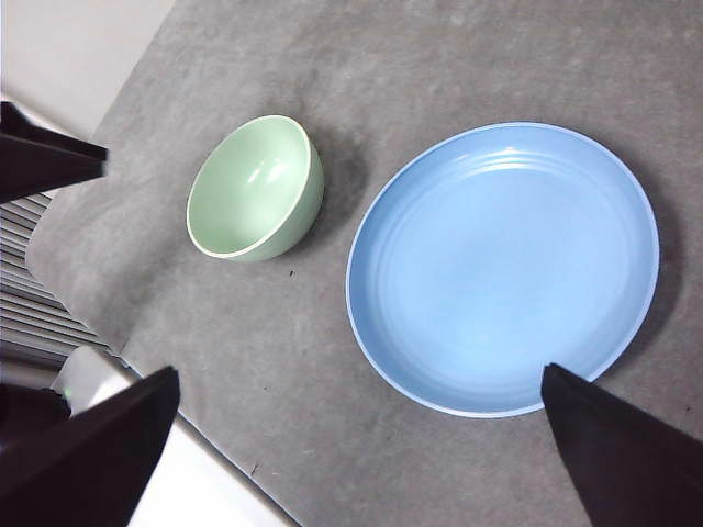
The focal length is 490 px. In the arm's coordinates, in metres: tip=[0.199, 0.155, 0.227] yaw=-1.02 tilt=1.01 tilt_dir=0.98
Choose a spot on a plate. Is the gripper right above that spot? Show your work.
Plate: pixel (504, 267)
Spot straight below the gripper: (561, 471)
Offset right in the picture ≈ -0.010 m
Offset up in the picture ≈ 0.125 m
Picture right, in the arm's axes = (cos(yaw), sin(yaw)) = (cos(-1.02), sin(-1.02)) = (0.523, -0.852)
Picture up, in the arm's axes = (-sin(yaw), cos(yaw)) = (0.852, 0.523)
Move = offset right × picture right + offset up × picture up = -0.010 × (0.523, -0.852) + 0.125 × (0.852, 0.523) = (0.101, 0.074) m
Target = tip + move = (0.199, 0.155) + (0.101, 0.074) = (0.300, 0.229) m
Length of the move = √(0.101² + 0.074²) = 0.125 m
Lined up (within 0.02 m)? 0.125 ≥ 0.02, so no
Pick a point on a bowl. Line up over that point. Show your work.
Bowl: pixel (255, 187)
Spot straight below the gripper: (561, 471)
Offset right in the picture ≈ -0.232 m
Offset up in the picture ≈ 0.266 m
Picture right, in the arm's axes = (cos(yaw), sin(yaw)) = (cos(-1.02), sin(-1.02)) = (0.523, -0.852)
Picture up, in the arm's axes = (-sin(yaw), cos(yaw)) = (0.852, 0.523)
Move = offset right × picture right + offset up × picture up = -0.232 × (0.523, -0.852) + 0.266 × (0.852, 0.523) = (0.105, 0.337) m
Target = tip + move = (0.199, 0.155) + (0.105, 0.337) = (0.304, 0.492) m
Length of the move = √(0.105² + 0.337²) = 0.353 m
Lined up already (within 0.02 m)? 0.353 ≥ 0.02, so no
